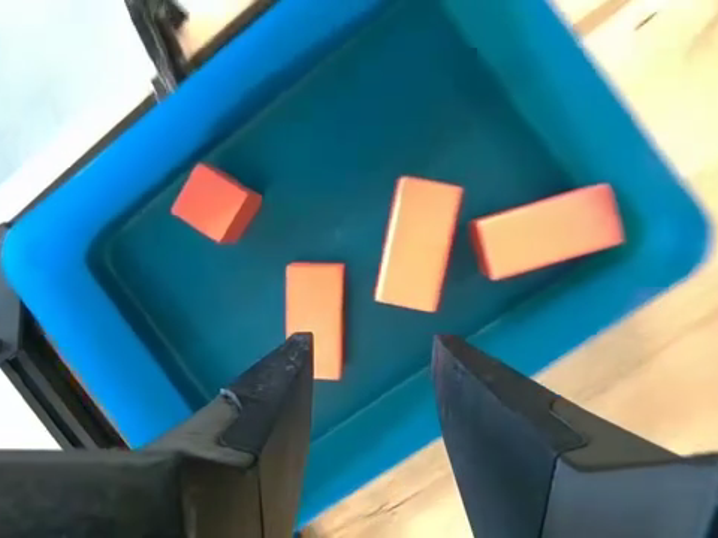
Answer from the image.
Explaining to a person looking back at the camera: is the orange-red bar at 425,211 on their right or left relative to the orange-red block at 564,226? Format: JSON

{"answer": "right"}

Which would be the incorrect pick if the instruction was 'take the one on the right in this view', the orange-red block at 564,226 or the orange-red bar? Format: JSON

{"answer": "the orange-red bar"}

